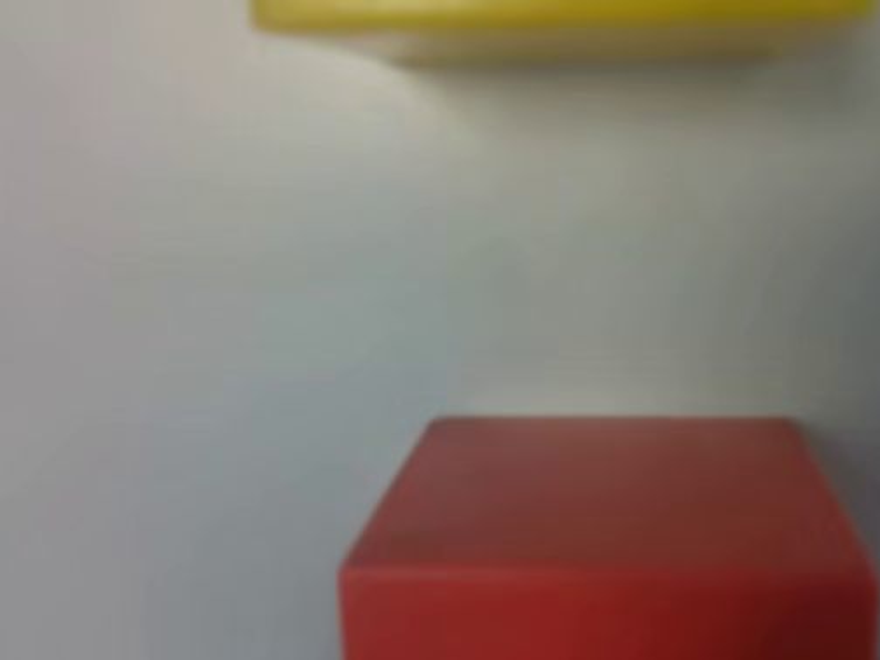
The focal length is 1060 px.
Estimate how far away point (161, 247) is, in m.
0.121
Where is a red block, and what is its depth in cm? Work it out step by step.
Location: (611, 618)
Edge pixels: (344, 628), (875, 628)
Span in the image = 875 - 344 = 531 px
Physical span ≈ 4.2 cm
Distance from the camera = focal length × physical span / span in the image = 1060 × 4.2 / 531 = 8.4 cm
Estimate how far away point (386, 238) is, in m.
0.120
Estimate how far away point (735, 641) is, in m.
0.085
